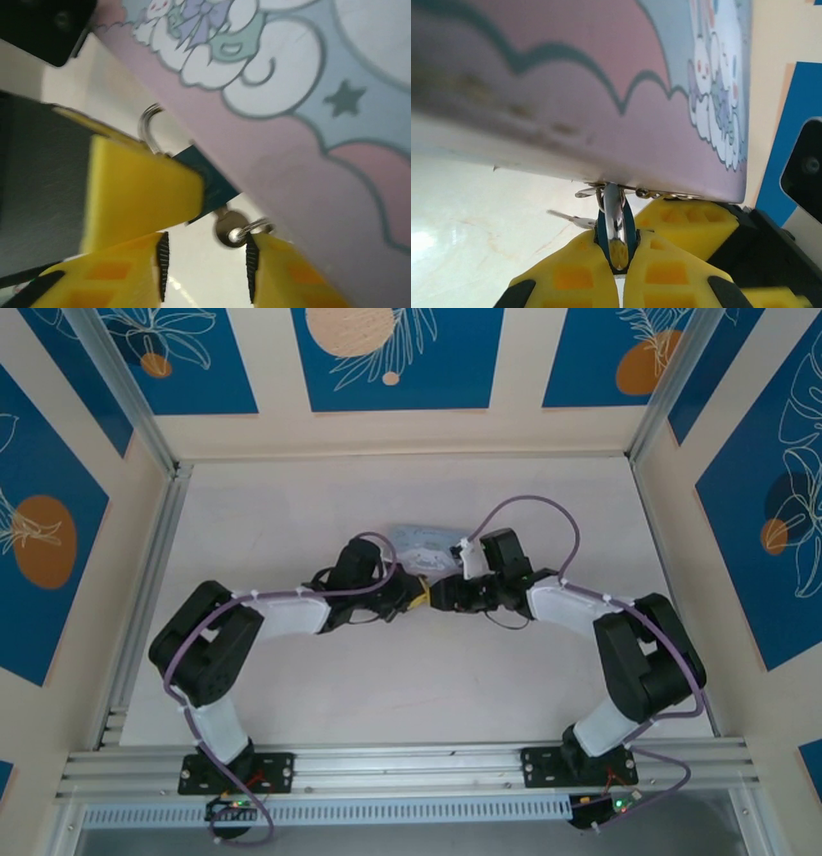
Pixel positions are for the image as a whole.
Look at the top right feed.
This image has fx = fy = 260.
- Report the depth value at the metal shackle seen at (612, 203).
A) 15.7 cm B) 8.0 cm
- B
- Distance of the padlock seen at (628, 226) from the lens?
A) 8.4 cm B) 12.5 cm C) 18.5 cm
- A
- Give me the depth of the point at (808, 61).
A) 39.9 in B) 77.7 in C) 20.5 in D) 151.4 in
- C
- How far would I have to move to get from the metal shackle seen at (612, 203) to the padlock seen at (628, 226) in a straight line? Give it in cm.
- 1.0 cm.
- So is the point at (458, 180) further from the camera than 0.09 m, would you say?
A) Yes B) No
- A
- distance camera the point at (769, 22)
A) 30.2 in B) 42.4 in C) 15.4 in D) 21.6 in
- D
